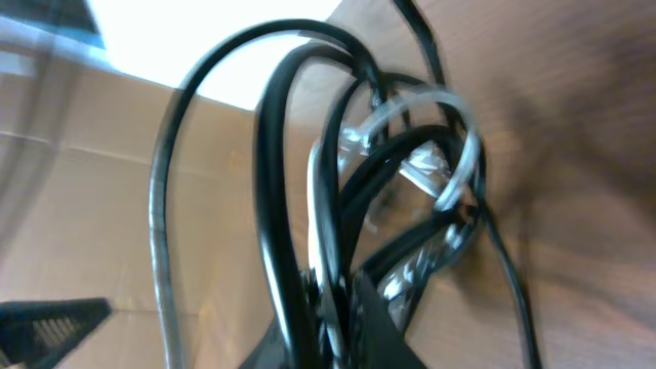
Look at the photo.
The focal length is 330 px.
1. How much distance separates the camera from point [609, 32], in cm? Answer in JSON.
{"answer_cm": 13.6}
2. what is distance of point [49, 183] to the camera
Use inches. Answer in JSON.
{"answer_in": 31.6}
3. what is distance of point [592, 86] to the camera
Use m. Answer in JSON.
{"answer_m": 0.137}
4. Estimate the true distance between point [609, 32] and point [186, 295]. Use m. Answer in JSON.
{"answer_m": 1.002}
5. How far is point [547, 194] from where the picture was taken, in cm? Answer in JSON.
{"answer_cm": 14.5}
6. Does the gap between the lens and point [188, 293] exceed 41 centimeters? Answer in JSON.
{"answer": true}
